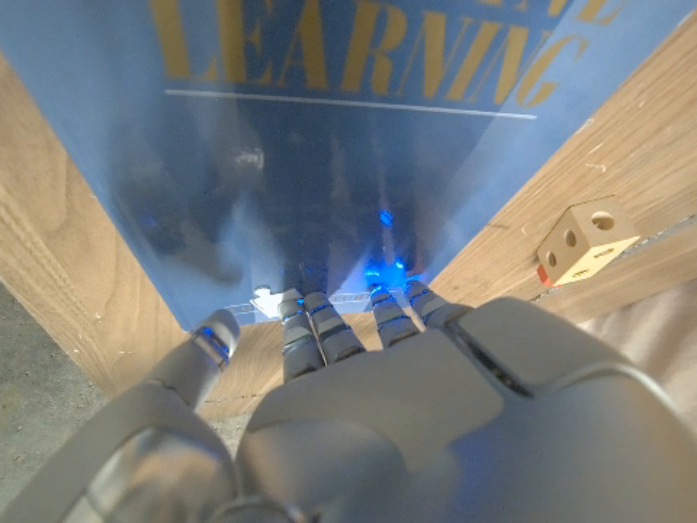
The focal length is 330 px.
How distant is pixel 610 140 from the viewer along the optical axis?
0.876 feet

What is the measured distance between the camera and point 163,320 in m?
0.358

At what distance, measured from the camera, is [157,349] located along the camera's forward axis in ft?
1.391

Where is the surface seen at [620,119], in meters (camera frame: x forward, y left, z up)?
(0.248, -0.204, 0.097)

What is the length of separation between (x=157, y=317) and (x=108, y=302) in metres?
0.050

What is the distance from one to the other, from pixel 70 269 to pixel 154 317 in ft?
0.334

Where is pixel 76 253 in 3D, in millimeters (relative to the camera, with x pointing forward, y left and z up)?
(248, 209, 5)

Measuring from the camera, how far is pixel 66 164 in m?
0.184

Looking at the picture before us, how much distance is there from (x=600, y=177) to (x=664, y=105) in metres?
0.074

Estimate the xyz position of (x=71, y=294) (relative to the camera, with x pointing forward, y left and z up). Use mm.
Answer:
(292, 251, -28)

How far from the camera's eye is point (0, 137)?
16.6 cm

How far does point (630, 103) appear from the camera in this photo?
23.8 cm

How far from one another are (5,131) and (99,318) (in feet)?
0.748

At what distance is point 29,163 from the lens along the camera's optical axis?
18.0cm

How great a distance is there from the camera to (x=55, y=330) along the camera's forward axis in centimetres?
34.8

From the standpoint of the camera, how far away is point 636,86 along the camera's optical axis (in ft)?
0.740
